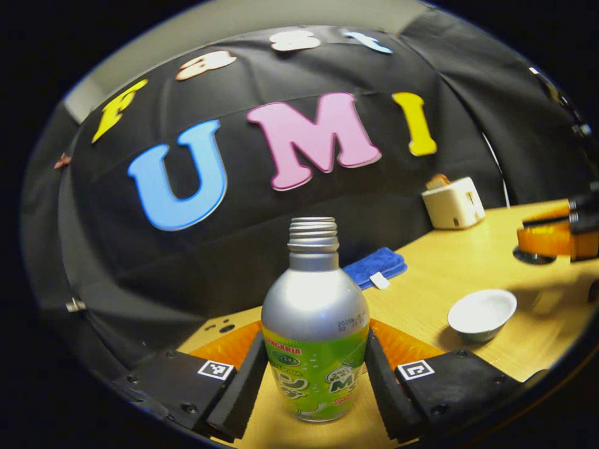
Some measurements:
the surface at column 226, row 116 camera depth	51.5 cm.
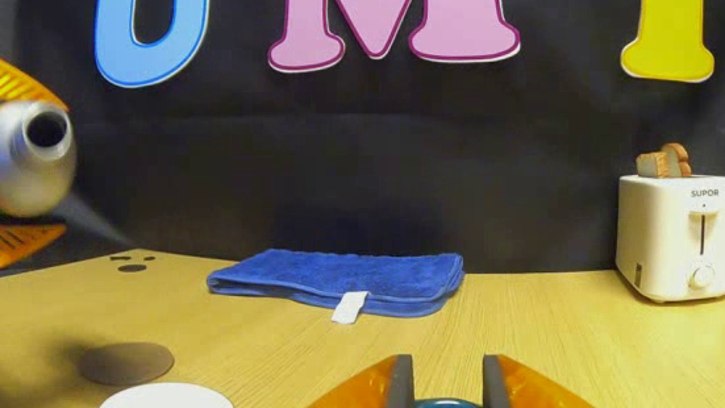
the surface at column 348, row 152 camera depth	67.0 cm.
